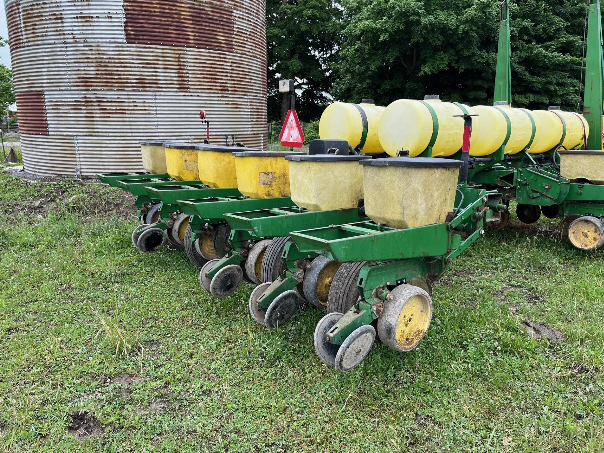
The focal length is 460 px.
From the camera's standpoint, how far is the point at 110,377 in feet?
12.0

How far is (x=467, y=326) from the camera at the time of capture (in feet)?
13.9

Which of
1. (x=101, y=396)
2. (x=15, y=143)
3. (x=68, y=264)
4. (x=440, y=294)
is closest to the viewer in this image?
(x=101, y=396)

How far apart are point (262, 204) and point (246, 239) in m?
0.48

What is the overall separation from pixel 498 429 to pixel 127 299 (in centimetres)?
390

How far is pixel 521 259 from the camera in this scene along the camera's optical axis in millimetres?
6318

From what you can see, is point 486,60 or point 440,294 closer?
point 440,294

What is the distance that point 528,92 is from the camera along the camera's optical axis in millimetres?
20606

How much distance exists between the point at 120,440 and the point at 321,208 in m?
2.46

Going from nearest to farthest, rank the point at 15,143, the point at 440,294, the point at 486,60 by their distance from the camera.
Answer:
the point at 440,294 → the point at 486,60 → the point at 15,143

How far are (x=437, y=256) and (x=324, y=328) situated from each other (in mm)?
1236

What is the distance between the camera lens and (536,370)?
3632 mm

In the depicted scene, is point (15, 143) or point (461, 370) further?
point (15, 143)

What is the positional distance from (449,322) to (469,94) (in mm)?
18969

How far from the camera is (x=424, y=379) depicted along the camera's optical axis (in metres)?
3.53

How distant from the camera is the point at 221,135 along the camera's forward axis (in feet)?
40.6

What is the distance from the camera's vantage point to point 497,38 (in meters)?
20.3

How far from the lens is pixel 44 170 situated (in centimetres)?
1194

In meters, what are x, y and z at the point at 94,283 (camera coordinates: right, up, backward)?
(-2.56, -0.70, -5.65)

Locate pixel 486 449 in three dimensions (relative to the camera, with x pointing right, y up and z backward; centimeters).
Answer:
(115, -139, -284)

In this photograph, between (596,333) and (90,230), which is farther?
(90,230)

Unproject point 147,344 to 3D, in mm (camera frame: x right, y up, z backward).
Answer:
(-1404, -1071, -4182)

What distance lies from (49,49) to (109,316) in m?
9.08
